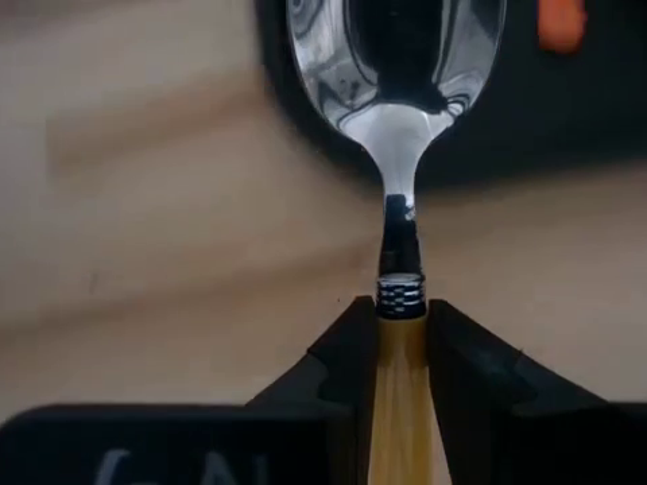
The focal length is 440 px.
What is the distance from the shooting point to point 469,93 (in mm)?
112

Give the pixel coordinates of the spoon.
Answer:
[394,81]

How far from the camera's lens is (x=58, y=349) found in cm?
19.0

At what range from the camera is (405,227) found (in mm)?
100

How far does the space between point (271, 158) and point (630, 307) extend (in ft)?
0.514

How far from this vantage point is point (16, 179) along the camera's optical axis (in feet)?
0.649

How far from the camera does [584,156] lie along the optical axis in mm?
167

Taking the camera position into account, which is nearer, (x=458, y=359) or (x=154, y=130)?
(x=458, y=359)

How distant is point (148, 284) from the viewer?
0.187m

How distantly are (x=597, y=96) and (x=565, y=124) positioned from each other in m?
0.018

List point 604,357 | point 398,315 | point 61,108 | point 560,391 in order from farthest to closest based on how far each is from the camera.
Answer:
point 61,108
point 604,357
point 398,315
point 560,391

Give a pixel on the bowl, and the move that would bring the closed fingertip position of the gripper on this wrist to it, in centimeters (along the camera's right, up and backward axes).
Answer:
(394, 54), offset (-0.2, 6.9, -0.4)

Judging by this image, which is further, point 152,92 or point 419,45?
point 152,92

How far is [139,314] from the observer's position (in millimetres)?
187

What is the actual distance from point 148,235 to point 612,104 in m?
0.199

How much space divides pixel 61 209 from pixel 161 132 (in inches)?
2.08

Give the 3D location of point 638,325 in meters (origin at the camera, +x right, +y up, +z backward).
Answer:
(0.124, -0.033, -0.159)

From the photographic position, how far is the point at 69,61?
0.201 m

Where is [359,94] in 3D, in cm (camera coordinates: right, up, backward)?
(0.9, 3.8, -11.2)
